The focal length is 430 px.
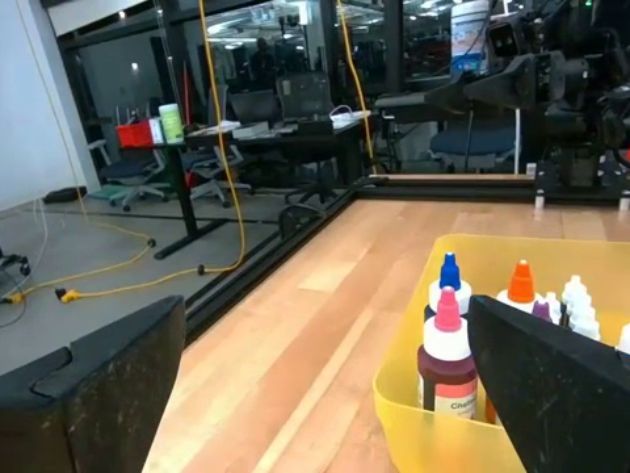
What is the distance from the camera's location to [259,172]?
3782 mm

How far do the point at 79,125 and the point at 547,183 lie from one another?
4899 millimetres

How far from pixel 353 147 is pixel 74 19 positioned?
3.575m

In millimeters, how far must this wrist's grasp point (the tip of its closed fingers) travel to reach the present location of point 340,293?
388

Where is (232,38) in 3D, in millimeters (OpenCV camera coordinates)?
(-734, -1755, 3746)

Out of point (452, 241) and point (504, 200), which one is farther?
point (504, 200)

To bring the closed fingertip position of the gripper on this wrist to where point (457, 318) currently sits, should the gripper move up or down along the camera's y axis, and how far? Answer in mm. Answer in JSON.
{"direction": "down", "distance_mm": 25}

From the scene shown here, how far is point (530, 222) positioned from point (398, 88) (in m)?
0.647

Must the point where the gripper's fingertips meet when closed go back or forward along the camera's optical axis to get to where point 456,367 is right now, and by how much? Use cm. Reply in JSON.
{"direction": "forward", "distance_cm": 13.2}

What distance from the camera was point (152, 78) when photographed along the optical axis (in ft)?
13.863

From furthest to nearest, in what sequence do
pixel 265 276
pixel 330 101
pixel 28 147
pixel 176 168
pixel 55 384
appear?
pixel 28 147 → pixel 330 101 → pixel 176 168 → pixel 265 276 → pixel 55 384

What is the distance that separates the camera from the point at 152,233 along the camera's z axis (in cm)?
333.0

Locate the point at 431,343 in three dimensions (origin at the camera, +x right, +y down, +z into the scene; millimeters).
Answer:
(66, 61, 245)

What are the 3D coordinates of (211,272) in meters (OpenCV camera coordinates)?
(-0.627, 0.219, 2.544)

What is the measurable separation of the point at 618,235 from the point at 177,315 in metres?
0.620

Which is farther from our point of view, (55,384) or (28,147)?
(28,147)

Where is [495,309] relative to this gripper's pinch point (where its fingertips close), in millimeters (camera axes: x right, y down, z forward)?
(36, -4, -13)

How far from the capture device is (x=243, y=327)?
1.473 ft

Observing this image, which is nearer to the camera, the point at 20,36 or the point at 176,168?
the point at 176,168

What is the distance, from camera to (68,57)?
431.3 centimetres

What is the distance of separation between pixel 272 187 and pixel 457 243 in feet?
11.168

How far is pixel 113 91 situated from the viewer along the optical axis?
14.405ft

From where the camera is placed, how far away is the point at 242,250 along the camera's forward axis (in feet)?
9.328

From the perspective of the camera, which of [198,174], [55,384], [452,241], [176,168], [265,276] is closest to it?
[55,384]

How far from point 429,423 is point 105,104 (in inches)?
199.55

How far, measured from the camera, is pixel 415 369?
1.028 feet

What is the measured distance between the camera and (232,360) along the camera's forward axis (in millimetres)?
398
